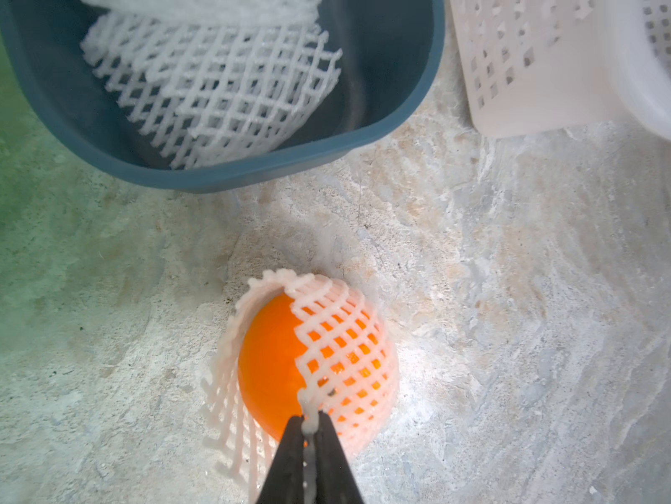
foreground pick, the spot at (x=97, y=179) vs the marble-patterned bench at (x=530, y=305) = the spot at (x=97, y=179)
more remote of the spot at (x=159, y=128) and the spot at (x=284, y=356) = the spot at (x=159, y=128)
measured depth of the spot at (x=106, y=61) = 12 cm
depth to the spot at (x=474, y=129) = 20 cm
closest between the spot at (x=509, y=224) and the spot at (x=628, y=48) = the spot at (x=628, y=48)
